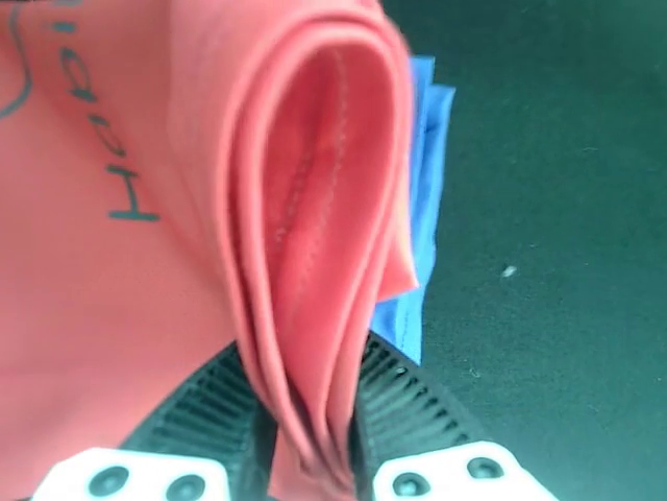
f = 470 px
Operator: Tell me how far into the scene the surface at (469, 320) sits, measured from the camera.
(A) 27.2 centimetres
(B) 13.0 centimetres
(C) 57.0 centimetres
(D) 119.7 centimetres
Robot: (A)
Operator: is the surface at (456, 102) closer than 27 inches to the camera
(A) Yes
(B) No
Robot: (A)
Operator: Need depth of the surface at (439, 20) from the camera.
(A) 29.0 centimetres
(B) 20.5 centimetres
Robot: (A)
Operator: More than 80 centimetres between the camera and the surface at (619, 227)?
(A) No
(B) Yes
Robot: (A)
